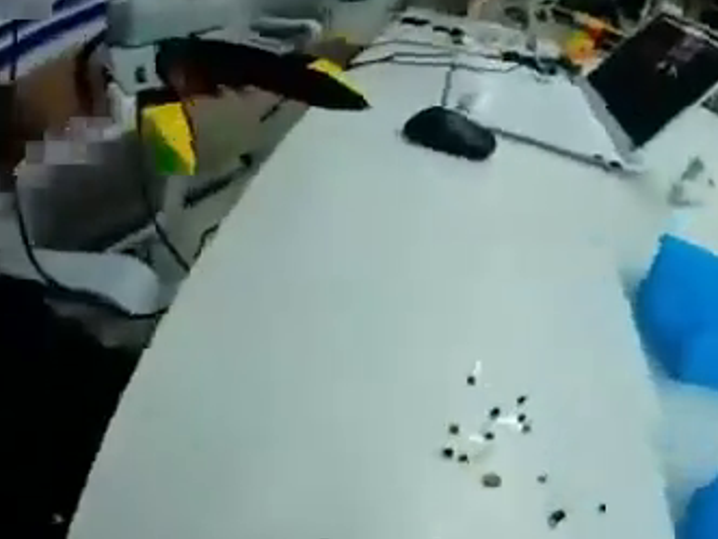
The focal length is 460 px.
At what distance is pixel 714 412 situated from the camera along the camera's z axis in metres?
0.251

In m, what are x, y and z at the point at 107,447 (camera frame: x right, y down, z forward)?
(-0.139, 0.085, 0.205)

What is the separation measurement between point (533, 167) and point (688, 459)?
0.350 metres

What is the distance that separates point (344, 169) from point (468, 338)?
210 mm

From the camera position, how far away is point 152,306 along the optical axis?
42.6 centimetres

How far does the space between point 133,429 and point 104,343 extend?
0.782ft

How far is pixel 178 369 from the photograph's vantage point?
0.803 ft

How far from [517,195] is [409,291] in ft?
0.619

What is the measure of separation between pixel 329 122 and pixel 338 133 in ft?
0.097

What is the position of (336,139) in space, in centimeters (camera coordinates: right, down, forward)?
(-2.7, -13.5, 46.4)

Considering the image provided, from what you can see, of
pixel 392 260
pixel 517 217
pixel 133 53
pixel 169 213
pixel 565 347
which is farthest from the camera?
pixel 169 213

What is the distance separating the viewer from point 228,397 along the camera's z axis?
235 mm

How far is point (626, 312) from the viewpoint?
1.045 ft

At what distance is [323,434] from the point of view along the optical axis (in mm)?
224

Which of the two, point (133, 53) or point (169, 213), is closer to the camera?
point (133, 53)

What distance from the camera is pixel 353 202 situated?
1.241 ft

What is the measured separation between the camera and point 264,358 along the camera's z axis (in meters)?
0.256

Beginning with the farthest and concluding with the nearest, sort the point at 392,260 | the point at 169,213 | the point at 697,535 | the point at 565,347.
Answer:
the point at 169,213 > the point at 392,260 > the point at 565,347 > the point at 697,535

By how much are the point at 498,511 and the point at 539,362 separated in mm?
108

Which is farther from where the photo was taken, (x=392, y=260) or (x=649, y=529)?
(x=392, y=260)

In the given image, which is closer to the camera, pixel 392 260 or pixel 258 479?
pixel 258 479

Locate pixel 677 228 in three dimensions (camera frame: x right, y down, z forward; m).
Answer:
(0.367, -0.064, 0.444)

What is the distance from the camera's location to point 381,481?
20.7cm
